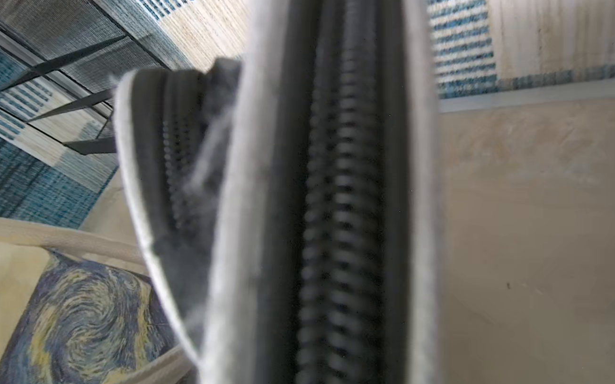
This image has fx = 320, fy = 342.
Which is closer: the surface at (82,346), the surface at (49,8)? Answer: surface at (82,346)
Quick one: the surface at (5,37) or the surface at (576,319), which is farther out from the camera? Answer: surface at (5,37)
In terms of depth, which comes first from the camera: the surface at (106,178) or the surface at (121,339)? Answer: surface at (121,339)
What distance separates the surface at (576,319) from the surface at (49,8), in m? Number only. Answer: 0.762
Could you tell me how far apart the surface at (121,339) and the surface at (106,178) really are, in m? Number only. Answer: 0.708
